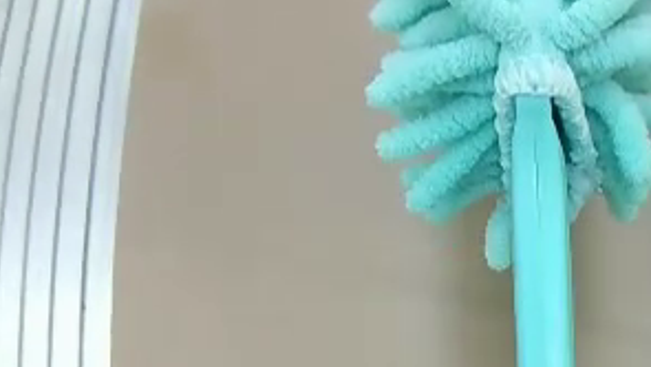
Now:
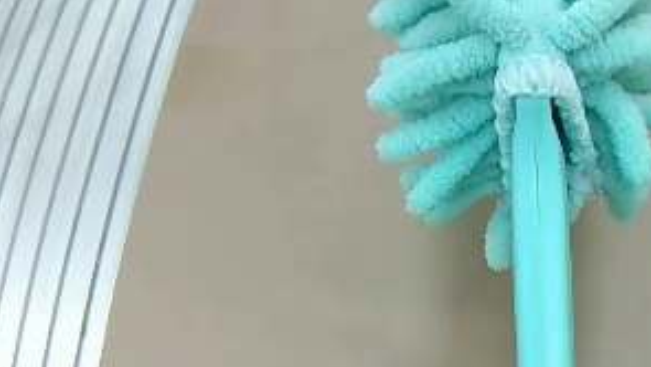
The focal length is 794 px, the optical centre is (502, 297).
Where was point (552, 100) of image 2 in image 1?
moved
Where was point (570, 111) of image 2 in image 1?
moved
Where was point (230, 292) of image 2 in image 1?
[224, 243]
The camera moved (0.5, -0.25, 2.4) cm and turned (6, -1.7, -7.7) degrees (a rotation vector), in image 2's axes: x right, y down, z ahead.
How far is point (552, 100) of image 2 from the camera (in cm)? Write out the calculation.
Same point in image 1: it moved, so can't triangulate
Depth ~ 12.4 cm
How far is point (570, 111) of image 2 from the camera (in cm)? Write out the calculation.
Same point in image 1: it moved, so can't triangulate
Depth ~ 12.5 cm
